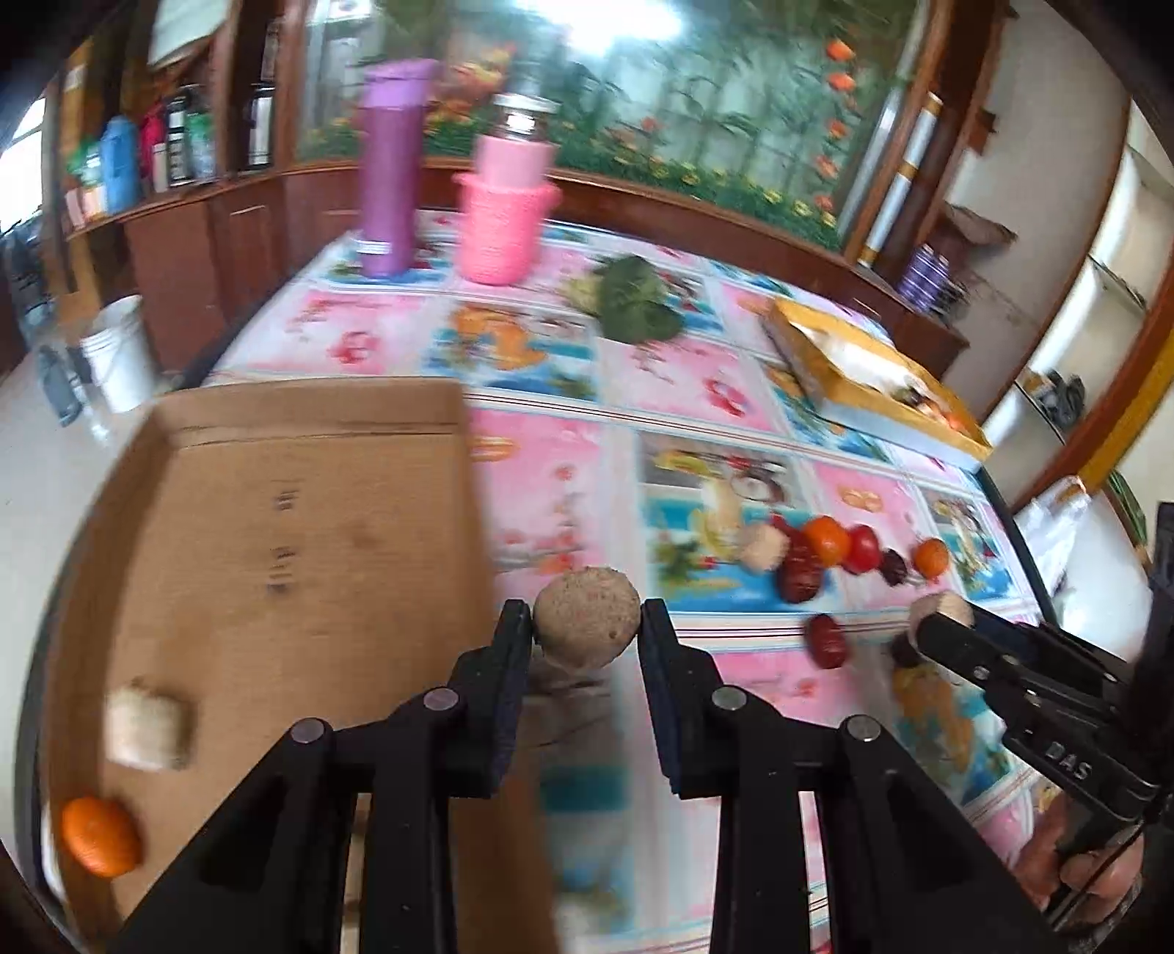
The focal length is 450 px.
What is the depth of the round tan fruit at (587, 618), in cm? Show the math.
True span ≈ 2.8 cm
Opposite edges: (532, 618), (640, 618)
Span in the image = 640 - 532 = 108 px
Depth = focal length · true span / span in the image = 450 · 2.8 / 108 = 11.7 cm
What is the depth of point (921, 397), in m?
0.450
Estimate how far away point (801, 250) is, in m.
1.122
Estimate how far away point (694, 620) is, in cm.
21.1
